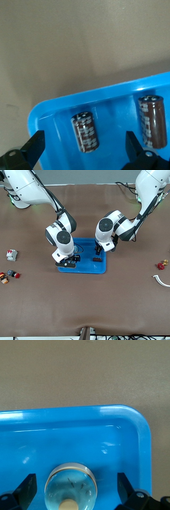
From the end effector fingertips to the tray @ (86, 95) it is 52 mm.
